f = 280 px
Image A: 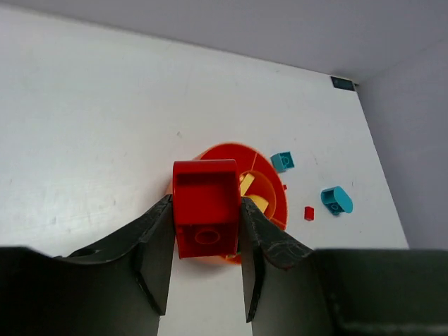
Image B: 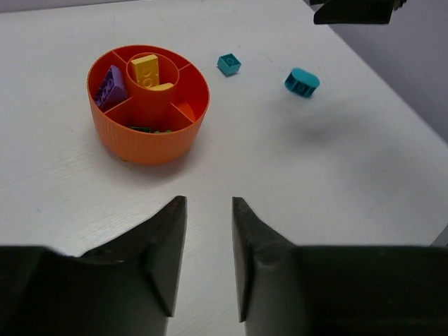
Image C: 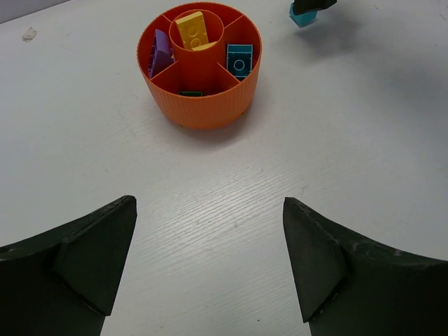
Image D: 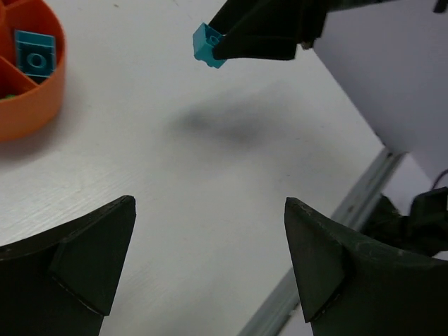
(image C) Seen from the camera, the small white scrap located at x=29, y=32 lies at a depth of 47.4 cm.
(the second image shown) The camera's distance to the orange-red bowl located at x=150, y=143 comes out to 32.8 cm.
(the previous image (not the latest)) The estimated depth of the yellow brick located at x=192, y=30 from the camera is 32.1 cm.
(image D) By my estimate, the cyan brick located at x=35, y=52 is 27.0 cm from the camera.
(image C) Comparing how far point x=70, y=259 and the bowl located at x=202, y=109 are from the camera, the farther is the bowl located at x=202, y=109.
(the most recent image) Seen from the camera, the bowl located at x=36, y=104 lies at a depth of 25.4 cm.
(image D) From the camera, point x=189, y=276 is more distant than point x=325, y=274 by 24.5 cm.
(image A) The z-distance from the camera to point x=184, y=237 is 14.1 cm.
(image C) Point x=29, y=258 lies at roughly 6.6 cm from the camera.
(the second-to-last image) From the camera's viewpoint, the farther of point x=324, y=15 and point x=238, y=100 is point x=324, y=15.
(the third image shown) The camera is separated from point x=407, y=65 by 42.9 cm.
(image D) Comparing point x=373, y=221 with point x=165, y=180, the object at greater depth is point x=373, y=221.
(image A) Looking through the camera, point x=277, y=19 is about 48.5 cm away.
